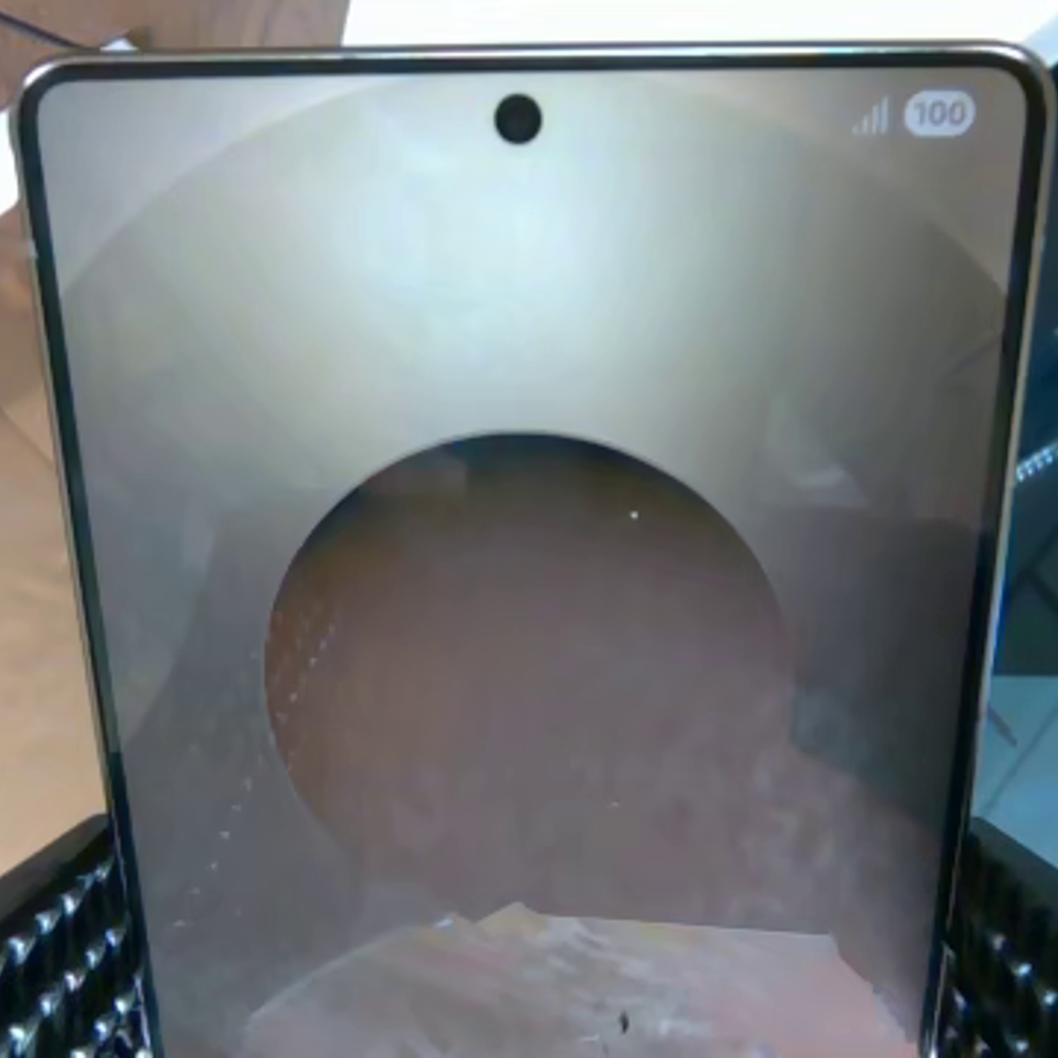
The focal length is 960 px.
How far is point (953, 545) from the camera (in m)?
0.077
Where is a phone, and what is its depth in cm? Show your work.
Pixel: (536, 324)
Edge pixels: (72, 549), (1000, 549)
Size in pixels = 1000 - 72 = 928 px
Real size ≈ 7.8 cm
Distance from the camera = focal length * real size / size in pixels = 960 * 7.8 / 928 = 8.1 cm
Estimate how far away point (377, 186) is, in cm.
7.2
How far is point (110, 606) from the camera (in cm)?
8.3
